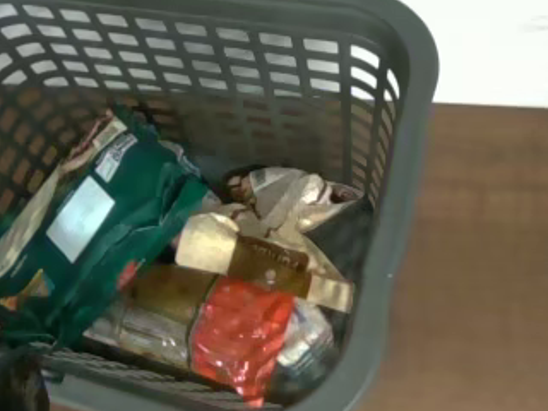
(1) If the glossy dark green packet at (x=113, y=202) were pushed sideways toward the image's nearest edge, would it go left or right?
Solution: left
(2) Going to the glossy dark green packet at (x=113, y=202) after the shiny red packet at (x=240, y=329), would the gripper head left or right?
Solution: left
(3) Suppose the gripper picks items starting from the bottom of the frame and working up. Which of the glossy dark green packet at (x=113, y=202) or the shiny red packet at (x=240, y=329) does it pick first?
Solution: the shiny red packet
